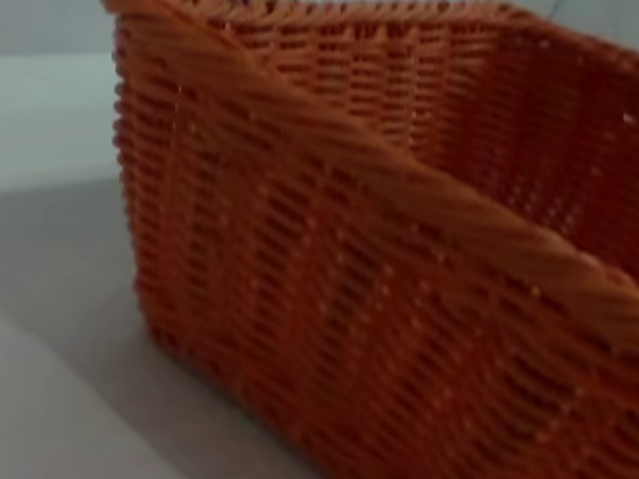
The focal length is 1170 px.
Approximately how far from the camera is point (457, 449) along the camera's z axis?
1.129 feet

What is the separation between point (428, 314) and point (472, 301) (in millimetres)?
16

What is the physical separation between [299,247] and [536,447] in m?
0.086

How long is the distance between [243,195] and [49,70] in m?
0.270

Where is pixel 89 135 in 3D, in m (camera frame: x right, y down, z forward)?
(-0.109, -0.049, 0.547)

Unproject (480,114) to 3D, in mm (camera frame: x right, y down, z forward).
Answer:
(79, -62, 585)

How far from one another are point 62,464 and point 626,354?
161 millimetres

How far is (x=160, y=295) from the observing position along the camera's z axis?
1.317 feet

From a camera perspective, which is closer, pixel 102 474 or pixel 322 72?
pixel 102 474

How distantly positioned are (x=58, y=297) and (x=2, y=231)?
0.044 m

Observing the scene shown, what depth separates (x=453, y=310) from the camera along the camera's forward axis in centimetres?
32.7

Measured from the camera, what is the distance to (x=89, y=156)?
0.530m

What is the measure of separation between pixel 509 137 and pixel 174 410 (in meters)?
0.264

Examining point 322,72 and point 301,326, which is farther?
point 322,72

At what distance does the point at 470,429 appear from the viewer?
1.105 feet

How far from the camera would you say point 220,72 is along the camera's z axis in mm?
341

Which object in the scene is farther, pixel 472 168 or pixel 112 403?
pixel 472 168

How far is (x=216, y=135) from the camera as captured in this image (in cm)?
35.1

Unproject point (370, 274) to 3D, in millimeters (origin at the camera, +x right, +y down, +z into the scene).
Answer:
(14, 10, 338)

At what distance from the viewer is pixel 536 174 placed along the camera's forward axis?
0.586 meters

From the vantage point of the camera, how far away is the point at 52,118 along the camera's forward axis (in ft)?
1.793
